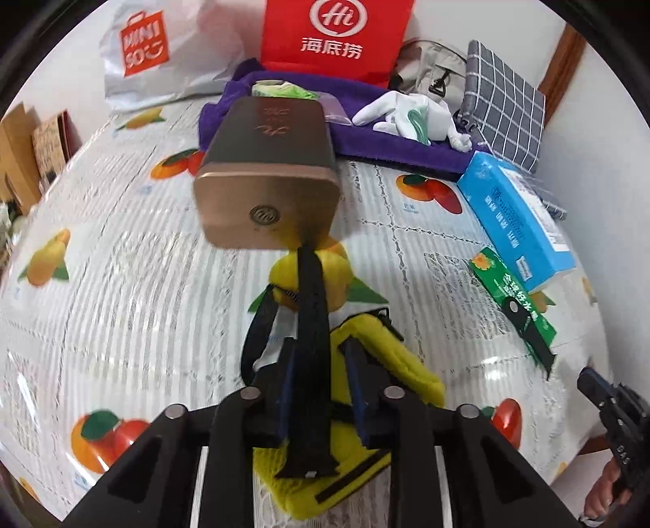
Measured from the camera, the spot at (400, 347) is 12.0 cm away.
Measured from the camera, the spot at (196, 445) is 6.3 cm away.
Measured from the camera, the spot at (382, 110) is 25.5 cm away.
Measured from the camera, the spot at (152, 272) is 14.0 cm away.
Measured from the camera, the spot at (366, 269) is 17.2 cm away.
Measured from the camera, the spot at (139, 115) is 23.8 cm away.
